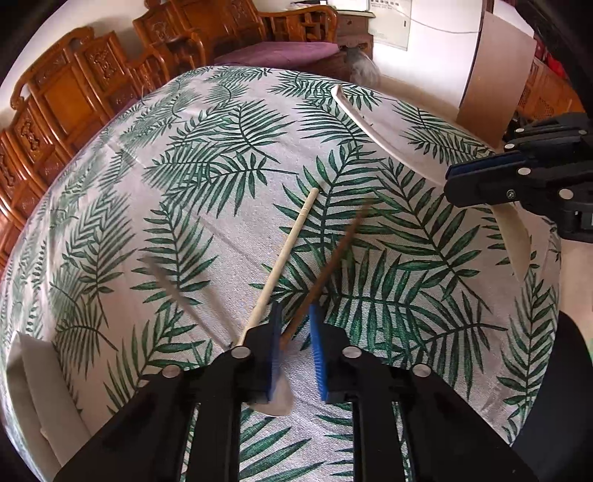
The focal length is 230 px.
distance camera the spot at (x=209, y=234)
Round it. Don't use digits. sixteen centimetres
dist the spot at (x=126, y=334) to the spot at (x=222, y=283)? Round it. Don't use digits. nine centimetres
From where the camera sits, does the spot at (x=222, y=283) lie nearer than the spot at (x=311, y=417)? Return a boolean. false
what depth is the spot at (x=342, y=69) at
Round it. Don't use digits. eighty-three centimetres
How far does the camera sit from the spot at (x=354, y=80)? Round it. Don't use digits. one hundred twelve centimetres
Hey, which is nearer the camera, the spot at (x=126, y=334) or the spot at (x=434, y=197)? the spot at (x=126, y=334)
